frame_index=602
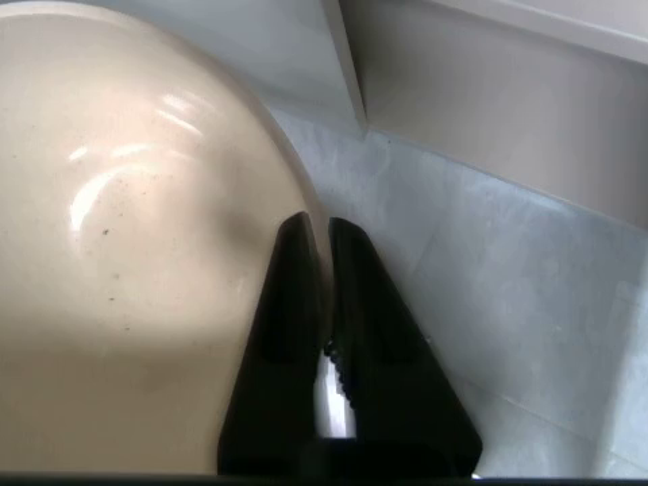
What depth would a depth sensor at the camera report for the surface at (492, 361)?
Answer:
Roughly 61.0 cm
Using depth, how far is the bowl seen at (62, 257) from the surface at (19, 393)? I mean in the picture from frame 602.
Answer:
Roughly 5.5 cm
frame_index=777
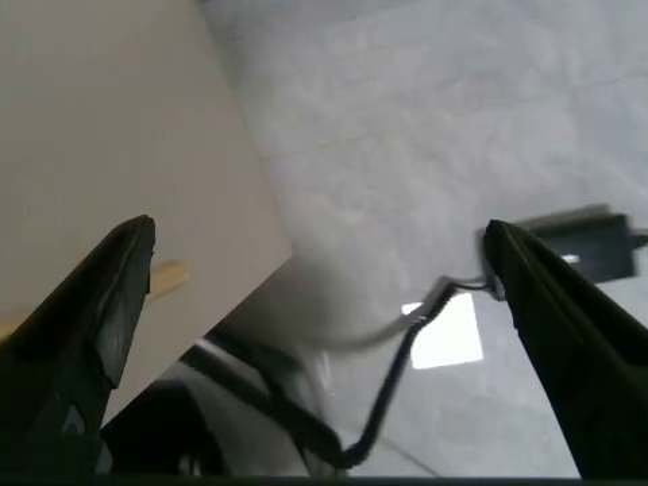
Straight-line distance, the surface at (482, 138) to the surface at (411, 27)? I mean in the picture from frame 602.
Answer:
Roughly 15.6 cm
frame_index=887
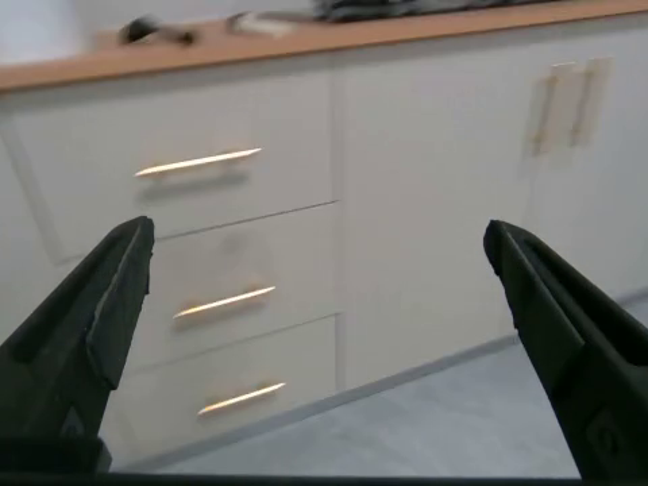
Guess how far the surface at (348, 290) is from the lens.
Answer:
Roughly 81.9 cm
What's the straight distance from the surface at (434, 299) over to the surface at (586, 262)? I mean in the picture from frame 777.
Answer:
Roughly 22.6 cm
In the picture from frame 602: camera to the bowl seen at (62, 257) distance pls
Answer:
Roughly 17.7 cm
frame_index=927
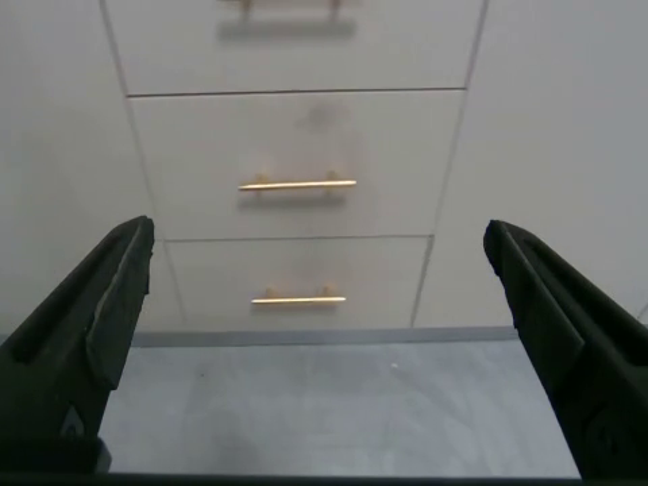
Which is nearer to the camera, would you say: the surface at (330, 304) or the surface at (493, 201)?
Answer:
The surface at (493, 201)
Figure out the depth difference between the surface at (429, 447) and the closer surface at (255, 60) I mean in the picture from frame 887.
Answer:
Roughly 34.1 cm
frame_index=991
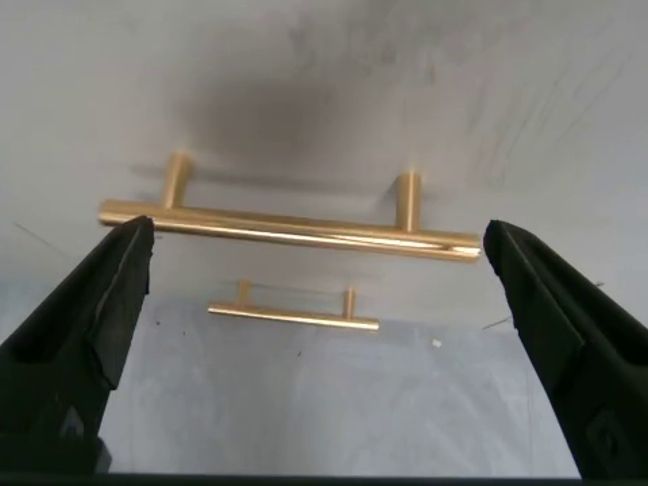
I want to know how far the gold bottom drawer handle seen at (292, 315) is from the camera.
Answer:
Roughly 38.3 cm
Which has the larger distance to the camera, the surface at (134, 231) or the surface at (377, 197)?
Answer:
The surface at (377, 197)
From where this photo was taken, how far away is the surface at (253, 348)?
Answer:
Roughly 56.9 cm
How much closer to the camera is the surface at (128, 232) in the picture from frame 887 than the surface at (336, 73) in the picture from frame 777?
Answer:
60.4 cm
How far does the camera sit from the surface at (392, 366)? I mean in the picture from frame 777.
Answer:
Roughly 77.1 cm
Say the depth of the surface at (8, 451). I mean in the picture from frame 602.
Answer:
Roughly 14.2 cm
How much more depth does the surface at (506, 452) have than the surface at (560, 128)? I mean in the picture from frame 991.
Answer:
Roughly 38.5 cm
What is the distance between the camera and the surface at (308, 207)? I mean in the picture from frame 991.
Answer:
Roughly 22.0 cm
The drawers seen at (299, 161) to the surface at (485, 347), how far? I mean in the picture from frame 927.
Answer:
Roughly 53.1 cm
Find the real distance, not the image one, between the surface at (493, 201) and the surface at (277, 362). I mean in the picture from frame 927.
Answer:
Roughly 47.1 cm
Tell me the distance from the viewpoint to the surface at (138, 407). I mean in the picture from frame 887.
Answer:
Roughly 74.9 cm
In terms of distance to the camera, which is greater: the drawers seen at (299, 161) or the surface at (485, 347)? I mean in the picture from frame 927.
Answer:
The surface at (485, 347)
